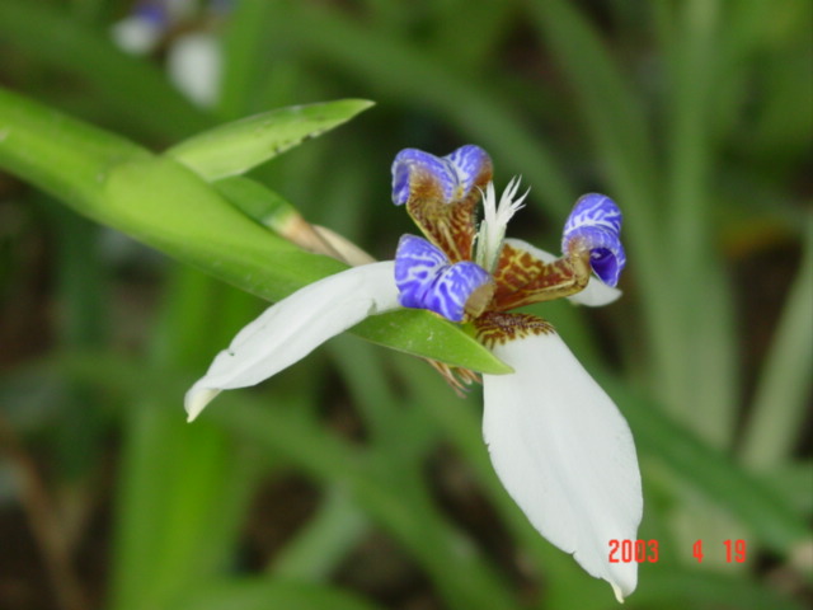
> Could you tell me whether the flower @ 479,294 would fit into a gap 100 millimeters wide? Return a boolean.
true
> longest dimension the green leaf @ 261,137
Use a full sentence.
The overall length of the green leaf @ 261,137 works out to 40 millimeters.
> Need depth of the green leaf @ 261,137 from the camera. Use a full sentence.
The image puts the green leaf @ 261,137 at a depth of 268 millimeters.
> To grasp the green leaf @ 261,137, what opening width is needed? Use a full sentence.
A gripper closing on the green leaf @ 261,137 needs an opening of about 9 millimeters.
> How long is the white petal @ 564,454, as best you can tell? Tell me briefly.
End to end, the white petal @ 564,454 spans about 45 millimeters.
